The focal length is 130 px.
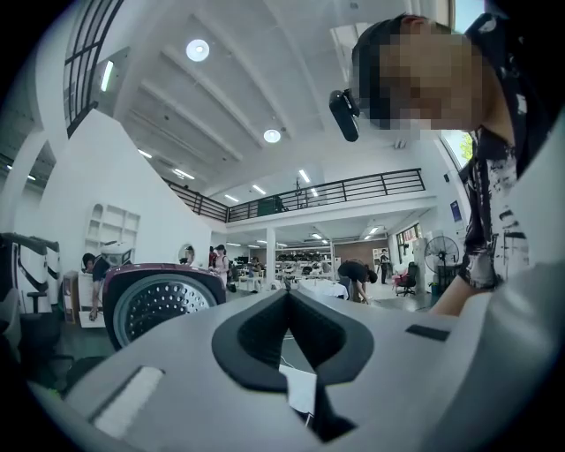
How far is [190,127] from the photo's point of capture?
13.141ft

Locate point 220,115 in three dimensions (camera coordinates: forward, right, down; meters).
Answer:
(3.949, -2.451, -4.141)

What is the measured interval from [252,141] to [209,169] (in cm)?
303.3

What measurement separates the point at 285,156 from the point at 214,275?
237.23 inches

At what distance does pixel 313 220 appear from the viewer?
412.9 cm

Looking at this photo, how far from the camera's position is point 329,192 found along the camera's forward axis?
14.460ft

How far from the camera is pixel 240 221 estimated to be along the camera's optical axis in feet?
17.316

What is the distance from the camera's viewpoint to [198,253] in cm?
313.0

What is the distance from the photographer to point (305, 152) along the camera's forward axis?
5090mm

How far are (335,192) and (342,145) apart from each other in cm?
205.3

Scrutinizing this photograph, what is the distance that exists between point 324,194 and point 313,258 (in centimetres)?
216.9

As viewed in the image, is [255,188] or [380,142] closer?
[380,142]

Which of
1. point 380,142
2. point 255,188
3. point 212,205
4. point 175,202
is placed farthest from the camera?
point 255,188

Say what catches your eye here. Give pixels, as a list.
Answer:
- lid (154, 305)

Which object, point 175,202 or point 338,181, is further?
point 338,181

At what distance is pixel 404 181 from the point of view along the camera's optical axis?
3.295 meters

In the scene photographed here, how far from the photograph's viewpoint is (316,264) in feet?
13.366

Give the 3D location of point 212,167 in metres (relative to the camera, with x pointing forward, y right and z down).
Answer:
(6.477, -3.968, -3.106)
